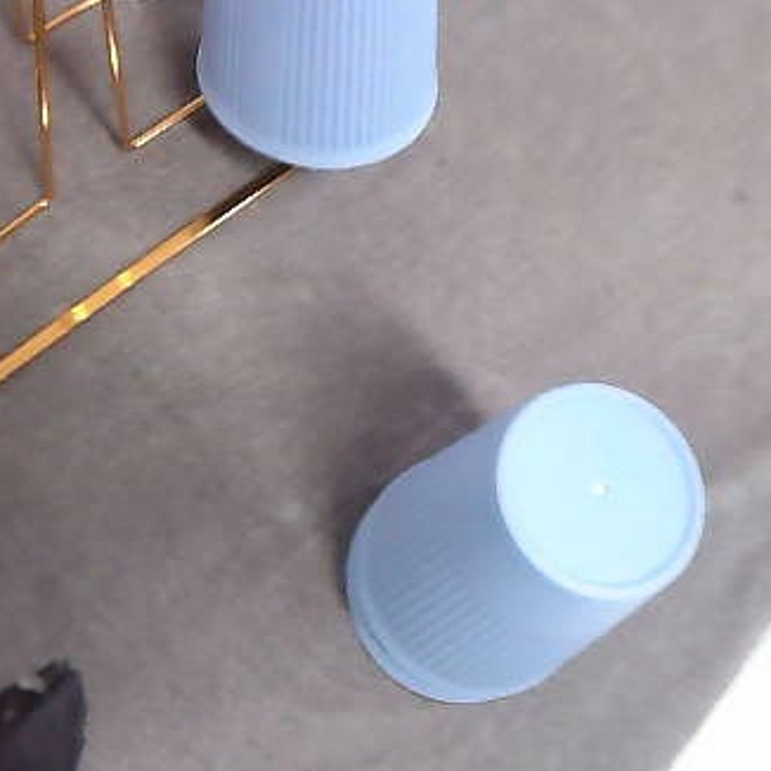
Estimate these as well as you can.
Quick sanity check: is the outer cup at (512, 547) closer than 0.25 meters to the end effector tips?
yes
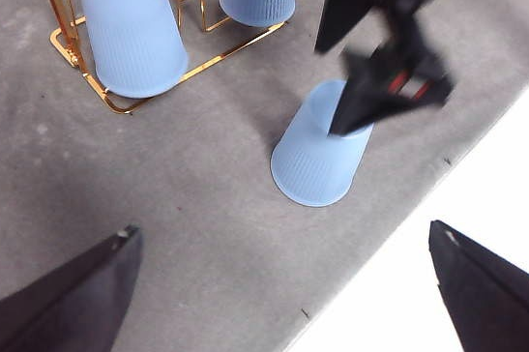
Quick sanity check: is the outer cup at (138, 51) closer than 0.13 meters to the end effector tips?
no
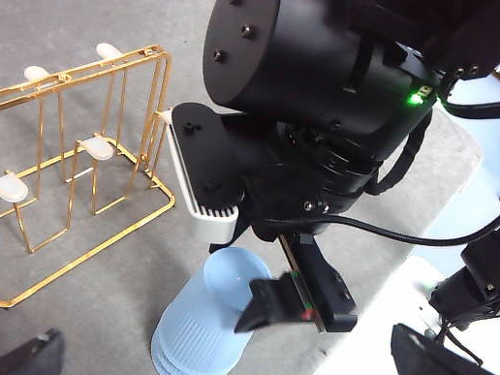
Quick sanity check: is the outer cup closer than 0.1 meters to the end effector tips?
no
